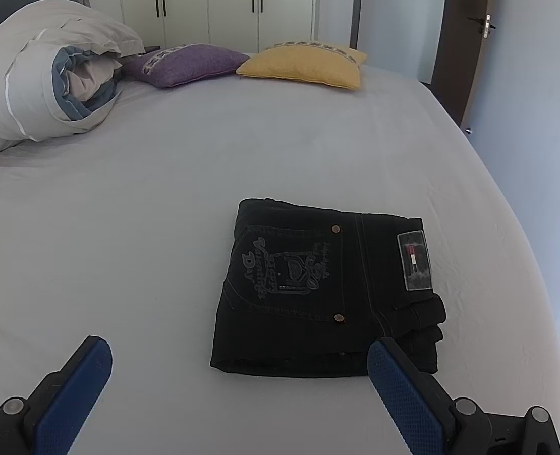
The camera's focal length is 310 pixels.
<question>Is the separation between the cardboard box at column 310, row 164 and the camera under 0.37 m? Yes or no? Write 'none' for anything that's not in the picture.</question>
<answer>none</answer>
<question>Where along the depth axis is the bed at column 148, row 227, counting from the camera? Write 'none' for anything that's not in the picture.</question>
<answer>0.515 m</answer>
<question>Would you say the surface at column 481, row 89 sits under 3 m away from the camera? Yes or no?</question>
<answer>Yes</answer>
